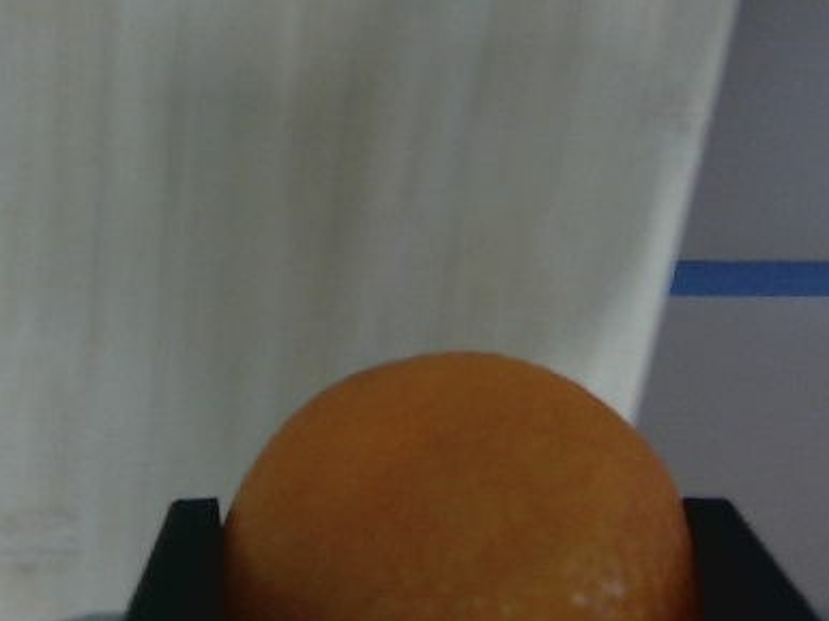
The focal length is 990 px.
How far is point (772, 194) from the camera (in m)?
0.243
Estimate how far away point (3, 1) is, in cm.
18.5
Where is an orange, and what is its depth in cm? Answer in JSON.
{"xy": [454, 529], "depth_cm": 12.7}
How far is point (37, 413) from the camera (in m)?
0.220
